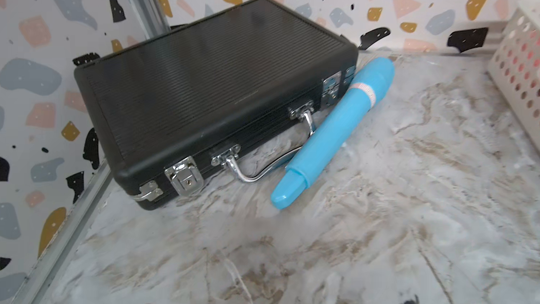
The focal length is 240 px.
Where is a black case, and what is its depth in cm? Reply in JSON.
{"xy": [201, 90], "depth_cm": 25.9}
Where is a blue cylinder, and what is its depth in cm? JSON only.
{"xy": [372, 82], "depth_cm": 28.8}
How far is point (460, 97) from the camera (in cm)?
32.5
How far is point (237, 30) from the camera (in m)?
0.323
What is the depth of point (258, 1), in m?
0.365
